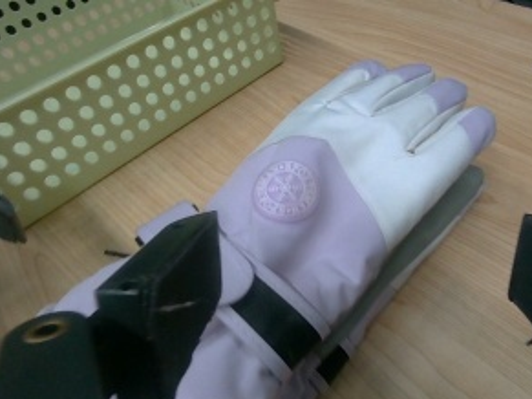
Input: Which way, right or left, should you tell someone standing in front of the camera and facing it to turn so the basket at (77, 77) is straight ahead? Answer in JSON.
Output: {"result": "right"}
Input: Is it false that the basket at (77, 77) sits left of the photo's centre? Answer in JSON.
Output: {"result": "no"}
